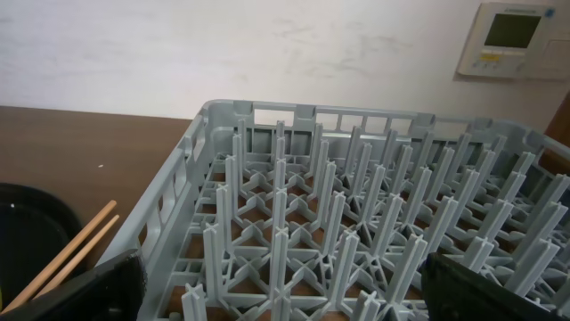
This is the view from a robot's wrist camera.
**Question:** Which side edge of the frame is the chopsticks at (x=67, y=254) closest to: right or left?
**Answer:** left

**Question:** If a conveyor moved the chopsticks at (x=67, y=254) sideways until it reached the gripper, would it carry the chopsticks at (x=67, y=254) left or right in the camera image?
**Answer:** right

